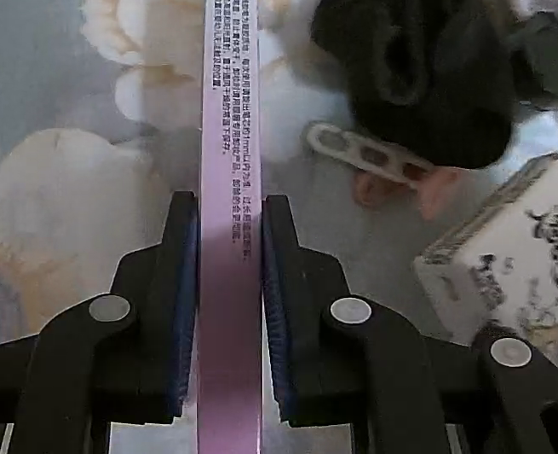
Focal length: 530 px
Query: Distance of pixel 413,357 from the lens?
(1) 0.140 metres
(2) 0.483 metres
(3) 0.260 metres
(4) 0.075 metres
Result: 4
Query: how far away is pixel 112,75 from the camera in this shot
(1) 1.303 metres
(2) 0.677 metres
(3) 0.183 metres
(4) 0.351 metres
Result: 3
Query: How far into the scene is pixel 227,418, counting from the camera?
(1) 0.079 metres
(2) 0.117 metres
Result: 2
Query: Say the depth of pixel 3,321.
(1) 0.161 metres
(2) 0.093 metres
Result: 1
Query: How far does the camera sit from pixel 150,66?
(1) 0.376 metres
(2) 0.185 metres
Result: 2
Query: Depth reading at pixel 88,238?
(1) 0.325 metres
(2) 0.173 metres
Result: 2
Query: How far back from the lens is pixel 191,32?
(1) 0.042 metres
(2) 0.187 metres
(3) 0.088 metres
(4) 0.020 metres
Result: 2
